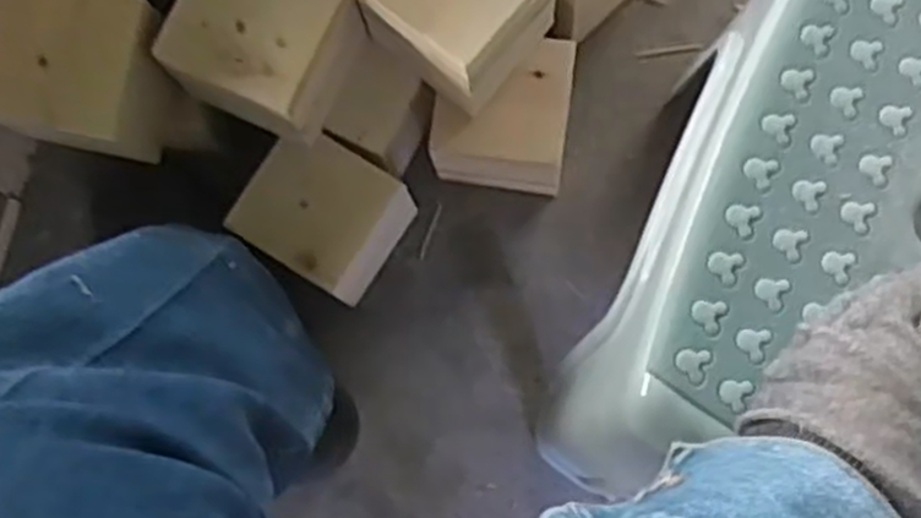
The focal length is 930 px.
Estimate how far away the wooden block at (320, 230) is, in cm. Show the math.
Opposite edges: (257, 169), (390, 253)
True size ≈ 11.8 cm
Size in pixels = √((390 − 257)² + (253 − 169)²) = 157 px
Distance = focal length × true size / size in pixels = 930 × 11.8 / 157 = 69.9 cm
